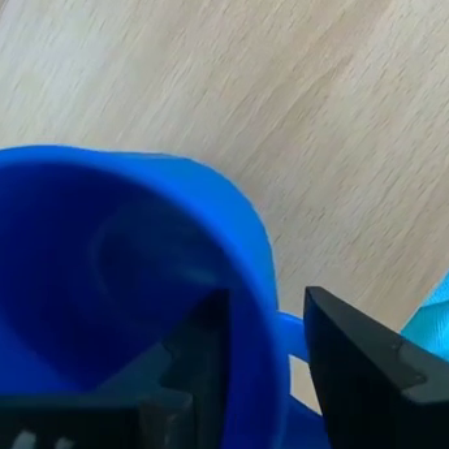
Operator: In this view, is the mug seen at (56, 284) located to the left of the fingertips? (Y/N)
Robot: Y
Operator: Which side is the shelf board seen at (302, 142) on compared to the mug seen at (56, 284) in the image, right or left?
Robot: right
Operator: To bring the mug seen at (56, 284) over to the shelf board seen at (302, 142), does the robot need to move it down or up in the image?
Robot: up
